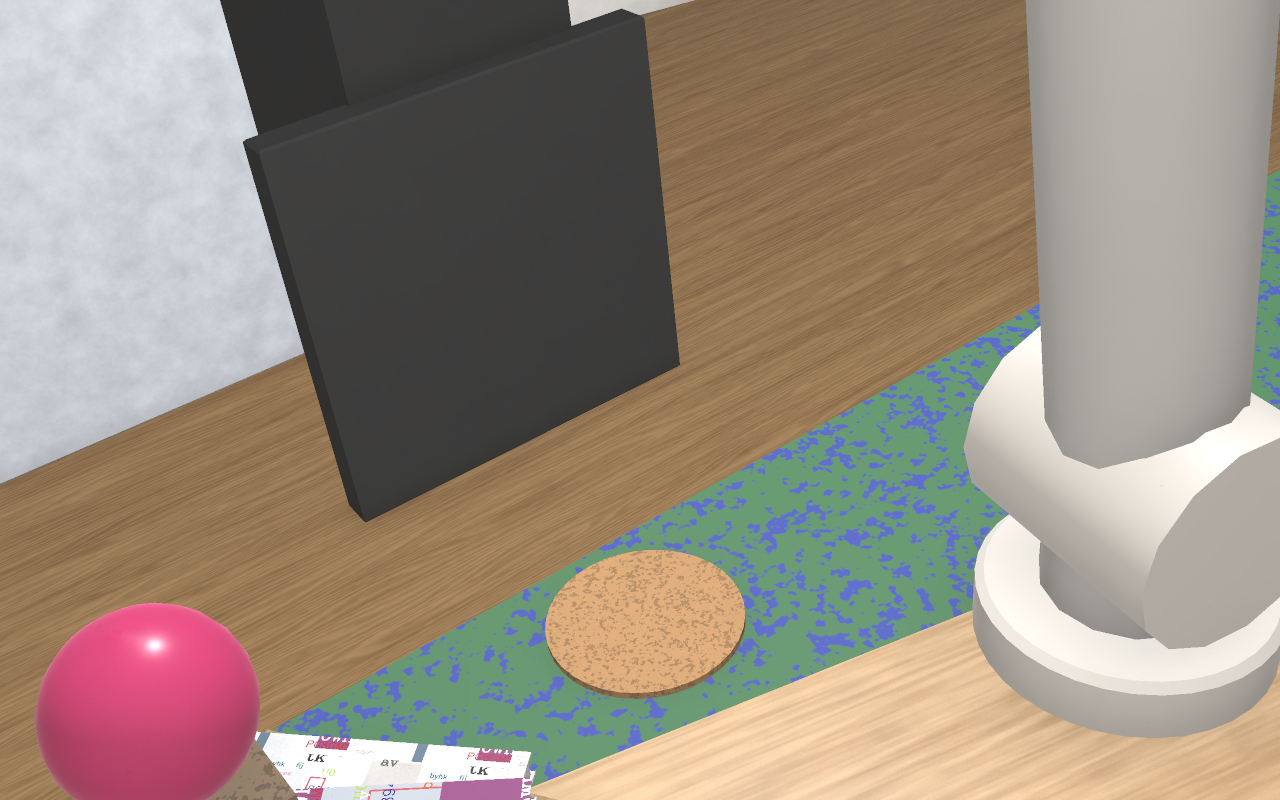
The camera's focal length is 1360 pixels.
* **point (458, 504) → the ball at (148, 707) length:** 1.77m.
* **the coaster at (645, 624) z distance from camera:** 0.68m.
* **the ball at (148, 707) distance from viewpoint:** 0.40m.
* **real distance point (215, 306) to the coaster at (645, 624):** 1.93m.
* **point (311, 140) / point (588, 537) distance:** 0.71m.
* **point (242, 320) distance to camera:** 2.47m.
* **depth to point (588, 537):** 2.06m.
* **camera-to-point (311, 140) distance:** 1.81m.
